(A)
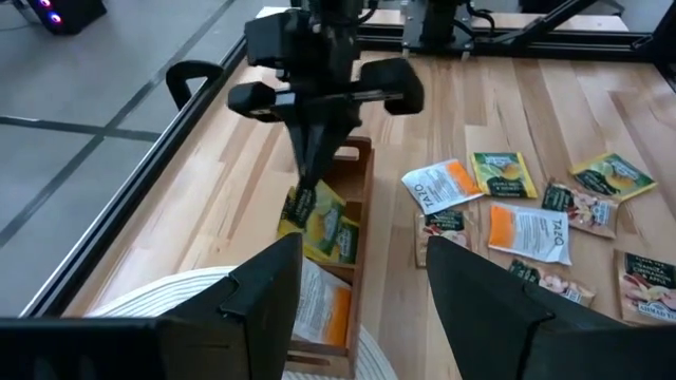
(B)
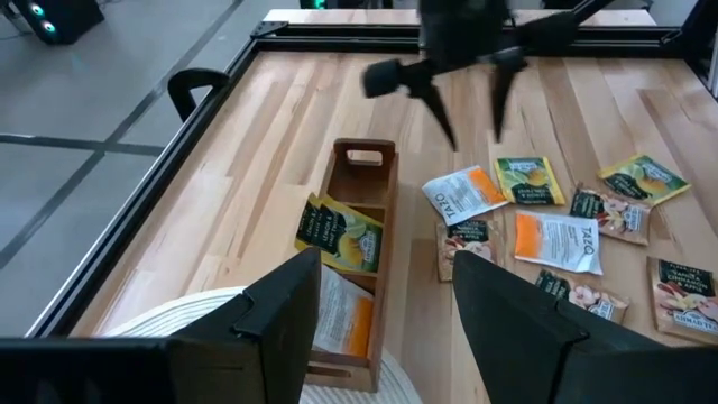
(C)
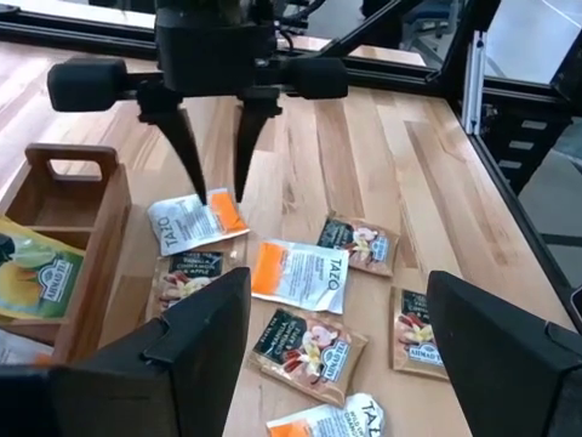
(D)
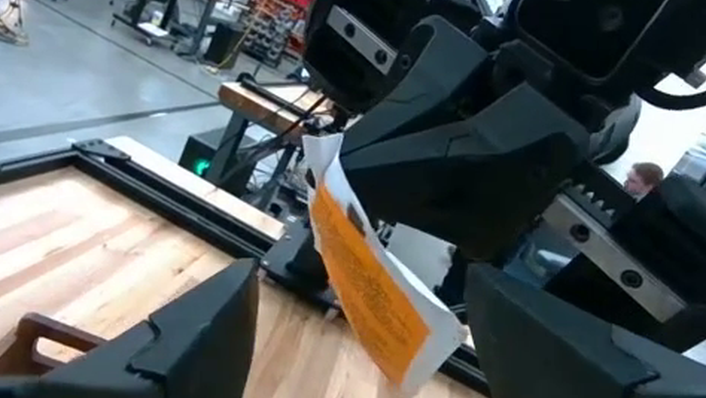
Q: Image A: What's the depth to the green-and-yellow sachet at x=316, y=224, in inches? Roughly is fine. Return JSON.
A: {"estimate_in": 13}
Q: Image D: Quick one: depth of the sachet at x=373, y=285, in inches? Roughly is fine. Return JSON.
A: {"estimate_in": 4}
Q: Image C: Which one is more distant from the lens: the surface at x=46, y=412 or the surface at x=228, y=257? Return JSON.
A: {"estimate": "surface at x=228, y=257"}
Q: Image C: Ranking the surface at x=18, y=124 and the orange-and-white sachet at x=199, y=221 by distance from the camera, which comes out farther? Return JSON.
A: {"estimate": "surface at x=18, y=124"}
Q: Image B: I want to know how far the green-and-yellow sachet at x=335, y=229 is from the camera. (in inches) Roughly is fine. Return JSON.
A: {"estimate_in": 13}
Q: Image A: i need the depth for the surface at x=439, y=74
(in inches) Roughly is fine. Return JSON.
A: {"estimate_in": 23}
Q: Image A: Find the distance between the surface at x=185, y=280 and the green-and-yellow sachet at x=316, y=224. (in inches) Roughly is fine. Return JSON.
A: {"estimate_in": 6}
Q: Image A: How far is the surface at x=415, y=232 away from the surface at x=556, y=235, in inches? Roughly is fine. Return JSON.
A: {"estimate_in": 6}
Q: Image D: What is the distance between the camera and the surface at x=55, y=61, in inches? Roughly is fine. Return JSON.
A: {"estimate_in": 144}
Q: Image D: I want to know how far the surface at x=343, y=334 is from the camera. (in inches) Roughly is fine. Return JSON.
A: {"estimate_in": 24}
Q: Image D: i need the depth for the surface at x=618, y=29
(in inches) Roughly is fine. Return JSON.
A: {"estimate_in": 6}
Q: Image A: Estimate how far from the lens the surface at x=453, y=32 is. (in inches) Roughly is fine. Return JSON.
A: {"estimate_in": 24}
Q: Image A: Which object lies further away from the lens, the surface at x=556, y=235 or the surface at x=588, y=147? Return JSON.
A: {"estimate": "surface at x=588, y=147"}
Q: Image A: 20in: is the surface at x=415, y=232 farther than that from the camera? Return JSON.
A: {"estimate": false}
